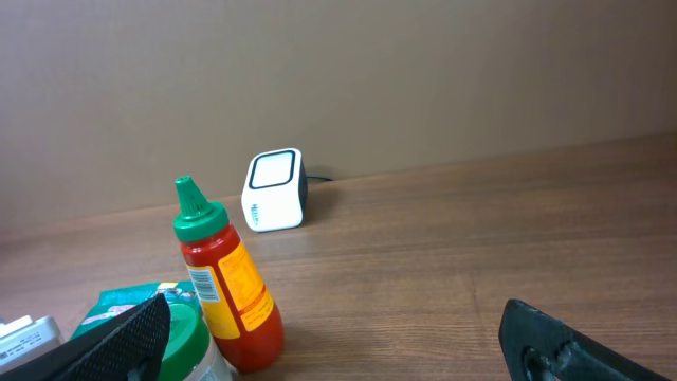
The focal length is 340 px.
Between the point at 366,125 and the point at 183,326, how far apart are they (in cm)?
43.3

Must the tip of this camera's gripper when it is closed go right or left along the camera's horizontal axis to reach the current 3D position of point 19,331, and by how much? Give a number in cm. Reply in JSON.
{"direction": "left", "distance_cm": 18.3}

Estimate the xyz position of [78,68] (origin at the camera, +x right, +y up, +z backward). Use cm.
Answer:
(-45.3, 21.4, -60.0)

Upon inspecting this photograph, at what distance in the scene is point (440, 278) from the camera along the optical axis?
35.7 cm

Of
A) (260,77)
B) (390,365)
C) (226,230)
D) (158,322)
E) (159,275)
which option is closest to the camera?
(158,322)

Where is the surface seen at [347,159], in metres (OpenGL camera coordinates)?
(0.022, 0.054, -0.624)

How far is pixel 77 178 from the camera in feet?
2.33

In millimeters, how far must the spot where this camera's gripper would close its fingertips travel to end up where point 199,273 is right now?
195

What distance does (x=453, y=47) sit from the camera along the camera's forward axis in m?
0.52

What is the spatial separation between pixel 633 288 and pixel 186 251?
37.6 centimetres

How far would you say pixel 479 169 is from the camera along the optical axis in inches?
21.98

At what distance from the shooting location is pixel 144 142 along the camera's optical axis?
654 millimetres

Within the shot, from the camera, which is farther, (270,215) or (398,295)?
(270,215)

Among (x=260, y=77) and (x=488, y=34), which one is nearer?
(x=488, y=34)

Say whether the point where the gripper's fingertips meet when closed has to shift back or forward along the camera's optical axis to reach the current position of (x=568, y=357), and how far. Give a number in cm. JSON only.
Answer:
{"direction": "back", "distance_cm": 2.6}

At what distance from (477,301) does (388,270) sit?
99 mm

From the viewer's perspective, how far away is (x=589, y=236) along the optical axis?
14.45 inches

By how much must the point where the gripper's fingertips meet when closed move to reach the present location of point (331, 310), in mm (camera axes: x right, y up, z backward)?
(-4, -89, -256)

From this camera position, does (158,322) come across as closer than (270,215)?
Yes

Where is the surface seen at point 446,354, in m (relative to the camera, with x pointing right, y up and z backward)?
(0.091, -0.135, -0.279)

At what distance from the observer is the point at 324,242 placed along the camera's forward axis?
0.46 m

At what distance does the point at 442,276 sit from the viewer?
0.36 metres

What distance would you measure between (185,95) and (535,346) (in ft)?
2.10

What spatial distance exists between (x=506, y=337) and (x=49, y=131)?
0.85 metres

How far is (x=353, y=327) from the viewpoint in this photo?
1.065 ft

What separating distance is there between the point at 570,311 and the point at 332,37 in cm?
46.5

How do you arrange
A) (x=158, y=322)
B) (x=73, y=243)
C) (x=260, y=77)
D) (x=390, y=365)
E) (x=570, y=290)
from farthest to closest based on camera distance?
(x=73, y=243) → (x=260, y=77) → (x=570, y=290) → (x=390, y=365) → (x=158, y=322)
